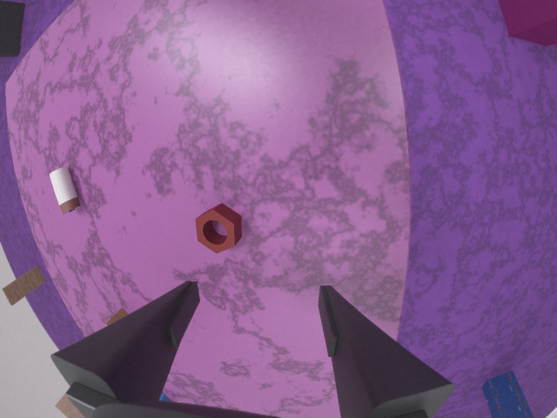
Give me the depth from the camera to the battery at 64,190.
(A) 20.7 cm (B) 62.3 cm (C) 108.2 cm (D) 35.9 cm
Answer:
A
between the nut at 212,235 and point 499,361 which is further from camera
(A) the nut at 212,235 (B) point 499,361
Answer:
B
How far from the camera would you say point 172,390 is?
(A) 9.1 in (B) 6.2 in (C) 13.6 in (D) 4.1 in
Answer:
C
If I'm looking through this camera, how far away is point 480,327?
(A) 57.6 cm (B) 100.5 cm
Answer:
B
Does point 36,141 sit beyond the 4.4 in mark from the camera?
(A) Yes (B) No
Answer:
A
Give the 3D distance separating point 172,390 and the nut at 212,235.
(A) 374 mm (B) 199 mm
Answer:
A
